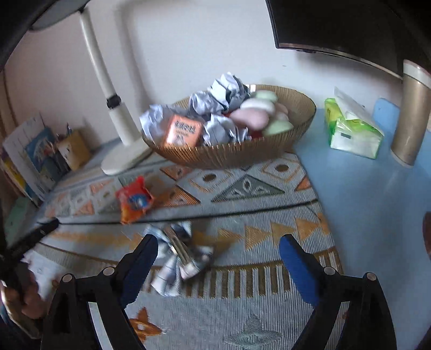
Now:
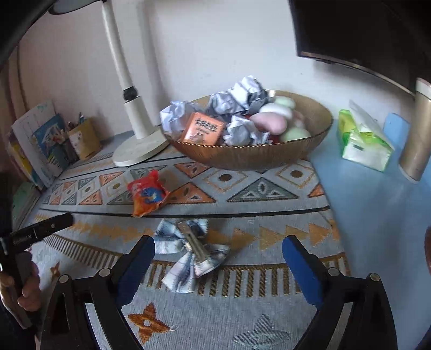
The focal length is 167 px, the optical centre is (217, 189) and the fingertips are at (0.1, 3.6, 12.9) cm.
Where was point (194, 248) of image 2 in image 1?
[179, 252]
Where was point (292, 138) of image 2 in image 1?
[274, 132]
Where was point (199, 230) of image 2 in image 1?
[184, 233]
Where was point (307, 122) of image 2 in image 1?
[290, 114]
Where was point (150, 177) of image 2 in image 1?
[137, 183]
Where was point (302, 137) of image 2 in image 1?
[285, 130]
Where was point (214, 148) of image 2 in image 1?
[194, 150]
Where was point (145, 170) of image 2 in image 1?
[132, 176]
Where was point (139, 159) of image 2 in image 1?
[126, 166]
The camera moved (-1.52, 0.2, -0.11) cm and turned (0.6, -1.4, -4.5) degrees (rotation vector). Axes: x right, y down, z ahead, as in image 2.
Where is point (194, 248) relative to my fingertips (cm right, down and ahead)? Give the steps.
Same point in image 1: (179, 252)
Lens distortion: too large to triangulate
Depth ≈ 14.4 cm
Right of the camera ≈ -2.1 cm
Down from the camera ≈ 5.4 cm
Offset = (right, down, depth) − fingertips = (-2.1, 5.4, 14.4) − (0.1, 3.6, 12.9) = (-2.2, 1.8, 1.5) cm
Between the fingers? no
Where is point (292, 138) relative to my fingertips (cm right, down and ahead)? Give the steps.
Same point in image 1: (274, 132)
Lens distortion: too large to triangulate
Depth ≈ 20.4 cm
Right of the camera ≈ 10.3 cm
Down from the camera ≈ -7.0 cm
Offset = (right, down, depth) − fingertips = (10.3, -7.0, 20.4) − (0.1, 3.6, 12.9) = (10.2, -10.6, 7.5) cm
Between the fingers? no
